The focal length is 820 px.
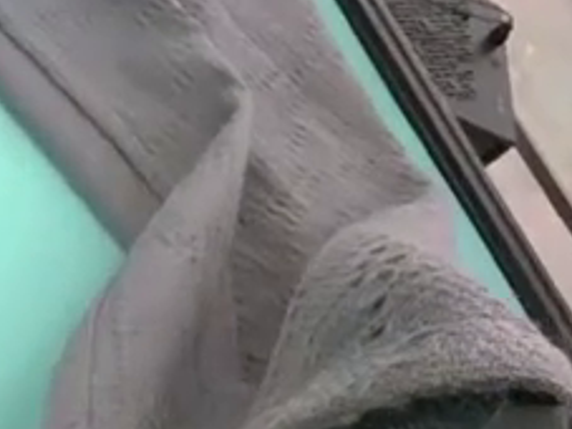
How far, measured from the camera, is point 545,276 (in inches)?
19.97

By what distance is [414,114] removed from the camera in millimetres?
523

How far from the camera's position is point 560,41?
239.0cm

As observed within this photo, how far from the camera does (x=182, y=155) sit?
1.328 ft

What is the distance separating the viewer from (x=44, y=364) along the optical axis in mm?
345

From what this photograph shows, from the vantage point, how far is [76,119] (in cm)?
39.8

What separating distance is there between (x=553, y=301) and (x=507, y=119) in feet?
1.966

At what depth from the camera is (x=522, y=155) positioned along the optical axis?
2057 millimetres

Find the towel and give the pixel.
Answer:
[323, 359]

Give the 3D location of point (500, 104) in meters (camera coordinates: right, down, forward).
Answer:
(0.284, -0.146, 1.062)

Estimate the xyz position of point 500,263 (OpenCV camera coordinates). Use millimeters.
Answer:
(135, 31, 503)

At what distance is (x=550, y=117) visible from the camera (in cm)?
219.7
